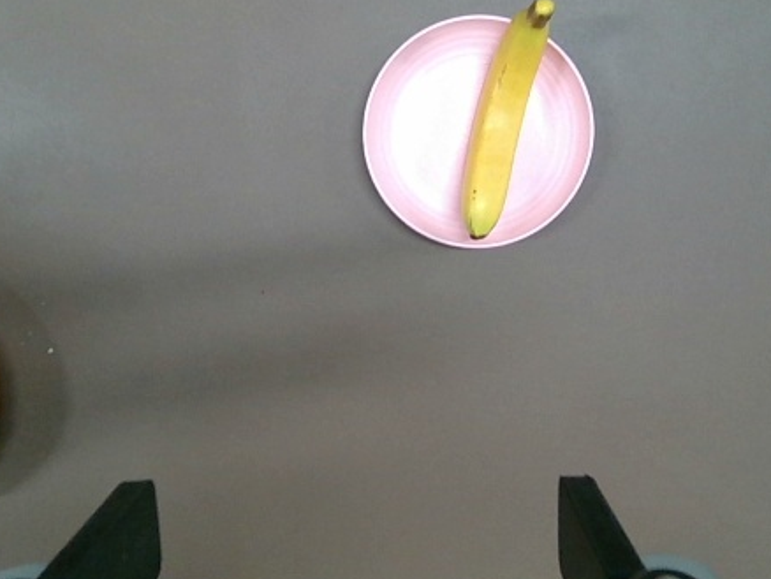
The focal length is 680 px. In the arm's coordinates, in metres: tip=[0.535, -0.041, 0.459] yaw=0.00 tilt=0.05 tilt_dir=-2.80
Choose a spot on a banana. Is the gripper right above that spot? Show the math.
Banana: at (511, 76)
Where the gripper would land: (413, 239)
Error right in the picture ≈ 0.082 m
Error up in the picture ≈ 0.138 m
Picture right, in the arm's axes = (cos(yaw), sin(yaw)) = (cos(0.00), sin(0.00)) = (1.000, 0.000)
Picture up, in the arm's axes = (-sin(yaw), cos(yaw)) = (0.000, 1.000)
Move = error right * picture right + error up * picture up = 0.082 * (1.000, 0.000) + 0.138 * (0.000, 1.000) = (0.082, 0.138) m
Target = tip + move = (0.535, -0.041) + (0.082, 0.138) = (0.617, 0.097) m
Distance to move = sqrt(0.082^2 + 0.138^2) = 0.161 m
Lined up (within 0.02 m)? 0.161 >= 0.02, so no
